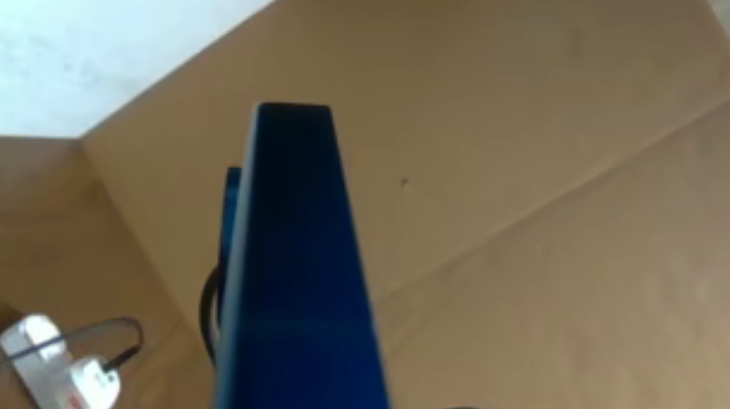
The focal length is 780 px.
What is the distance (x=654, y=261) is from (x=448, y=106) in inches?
12.66

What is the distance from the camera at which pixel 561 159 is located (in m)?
1.017

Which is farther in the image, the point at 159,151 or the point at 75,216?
the point at 159,151

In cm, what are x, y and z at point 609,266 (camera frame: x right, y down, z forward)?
(30.3, 8.0, 102.6)

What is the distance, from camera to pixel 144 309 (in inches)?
38.08

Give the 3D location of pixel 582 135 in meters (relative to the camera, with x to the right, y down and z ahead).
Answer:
(0.264, -0.084, 1.012)

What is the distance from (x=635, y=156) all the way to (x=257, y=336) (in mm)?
1001

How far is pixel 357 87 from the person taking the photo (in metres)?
1.025

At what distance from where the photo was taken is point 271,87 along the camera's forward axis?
1033mm

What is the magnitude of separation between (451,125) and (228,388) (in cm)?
97.2

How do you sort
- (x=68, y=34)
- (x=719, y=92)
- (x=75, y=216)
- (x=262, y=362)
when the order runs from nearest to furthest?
(x=262, y=362) → (x=68, y=34) → (x=75, y=216) → (x=719, y=92)

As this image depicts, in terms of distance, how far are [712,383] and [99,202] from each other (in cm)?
82.8

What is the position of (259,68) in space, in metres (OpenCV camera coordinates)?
(-0.142, -0.179, 1.032)

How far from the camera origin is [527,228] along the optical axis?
1029 millimetres

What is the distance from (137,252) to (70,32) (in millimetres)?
415

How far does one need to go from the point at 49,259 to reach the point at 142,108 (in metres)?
0.309

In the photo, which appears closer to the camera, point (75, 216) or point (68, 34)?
point (68, 34)

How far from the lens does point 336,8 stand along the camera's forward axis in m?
1.018

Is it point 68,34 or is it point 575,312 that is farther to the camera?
point 575,312

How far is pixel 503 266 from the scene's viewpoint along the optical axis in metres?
1.035

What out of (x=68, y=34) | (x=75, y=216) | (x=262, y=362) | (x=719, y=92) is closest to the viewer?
(x=262, y=362)

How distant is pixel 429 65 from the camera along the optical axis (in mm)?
1016

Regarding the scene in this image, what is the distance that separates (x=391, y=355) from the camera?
105.6 centimetres
